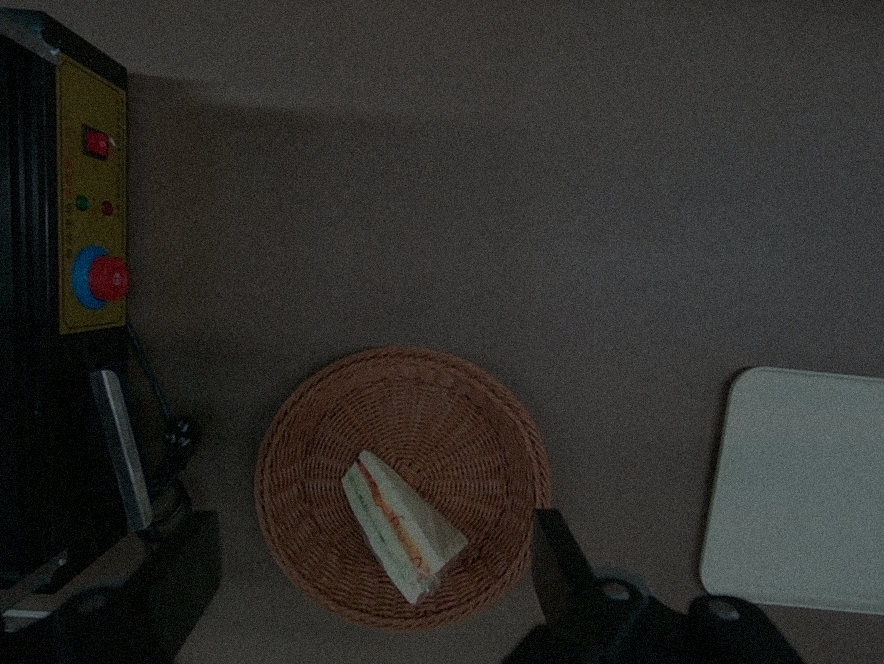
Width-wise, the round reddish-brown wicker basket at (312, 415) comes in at 29.1 cm.
